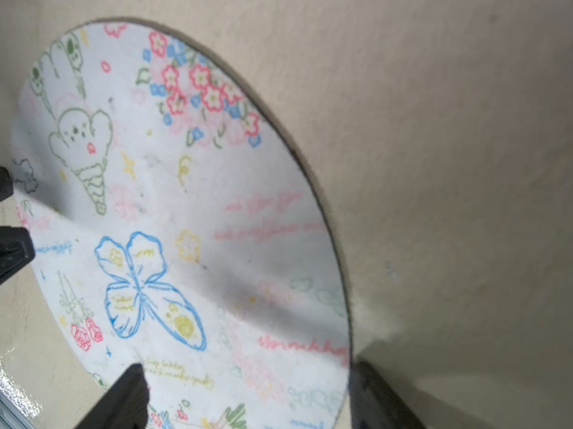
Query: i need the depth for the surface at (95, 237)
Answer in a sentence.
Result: The camera depth at the surface at (95, 237) is 13cm.
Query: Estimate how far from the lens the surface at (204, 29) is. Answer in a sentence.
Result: The distance between the lens and the surface at (204, 29) is 9cm.
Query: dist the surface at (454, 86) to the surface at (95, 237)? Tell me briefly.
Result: Straight-line distance, the surface at (454, 86) to the surface at (95, 237): 14cm.
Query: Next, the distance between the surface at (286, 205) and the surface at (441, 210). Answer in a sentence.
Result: The estimated distance from the surface at (441, 210) to the surface at (286, 205) is 4cm.
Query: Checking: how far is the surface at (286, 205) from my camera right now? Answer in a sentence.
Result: The surface at (286, 205) sits 9cm from the camera.
